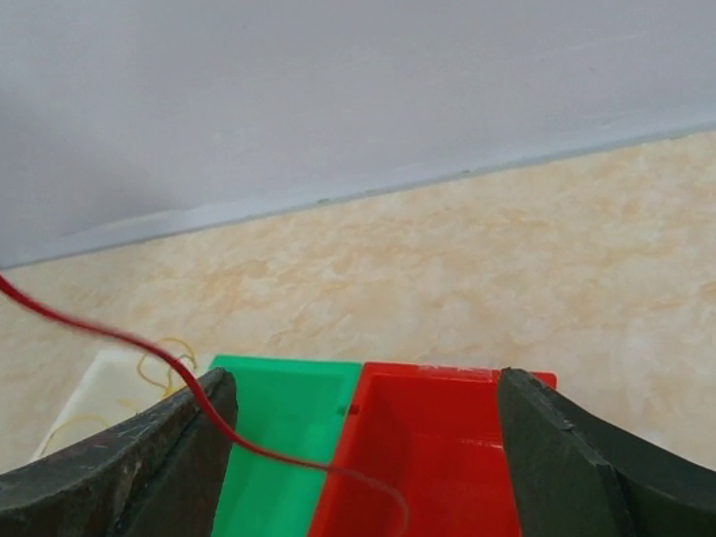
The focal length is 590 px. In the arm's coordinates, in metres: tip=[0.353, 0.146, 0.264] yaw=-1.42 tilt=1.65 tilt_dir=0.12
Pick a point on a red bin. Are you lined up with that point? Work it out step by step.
Red bin: at (425, 512)
Where the gripper would land if lowered vertically: below the picture
Offset right in the picture ≈ -0.052 m
Offset up in the picture ≈ 0.079 m
Picture right, in the arm's axes = (cos(yaw), sin(yaw)) = (cos(-1.42), sin(-1.42)) = (0.150, -0.989)
Picture up, in the arm's axes = (-sin(yaw), cos(yaw)) = (0.989, 0.150)
Move = offset right * picture right + offset up * picture up = -0.052 * (0.150, -0.989) + 0.079 * (0.989, 0.150) = (0.070, 0.063) m
Goal = tip + move = (0.353, 0.146) + (0.070, 0.063) = (0.423, 0.209) m
Distance to move = sqrt(0.070^2 + 0.063^2) = 0.094 m
Lined up (within 0.02 m)? 0.094 >= 0.02, so no
